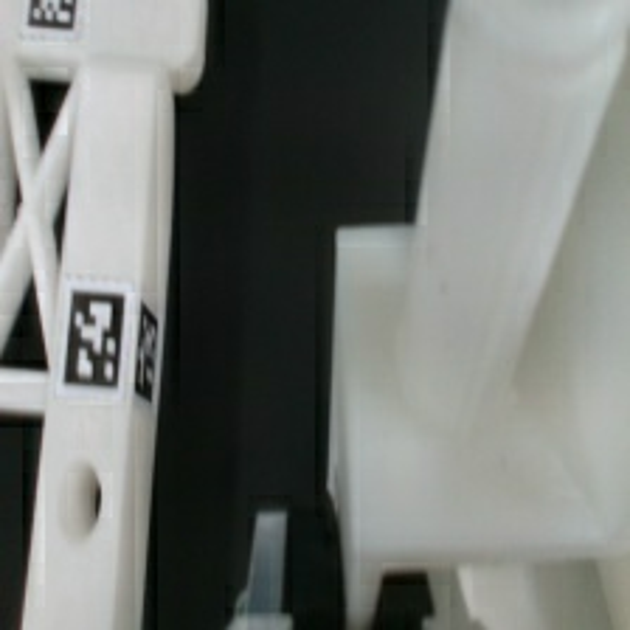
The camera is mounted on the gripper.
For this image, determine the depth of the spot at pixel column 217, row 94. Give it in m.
roughly 0.212 metres
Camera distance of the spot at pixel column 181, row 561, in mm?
roughly 181 millimetres
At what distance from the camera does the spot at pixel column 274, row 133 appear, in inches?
roughly 8.3 inches
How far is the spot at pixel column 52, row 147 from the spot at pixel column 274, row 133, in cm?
roughly 9.3 centimetres
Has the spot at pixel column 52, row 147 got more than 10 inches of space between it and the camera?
nope
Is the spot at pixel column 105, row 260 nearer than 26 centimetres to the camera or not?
yep
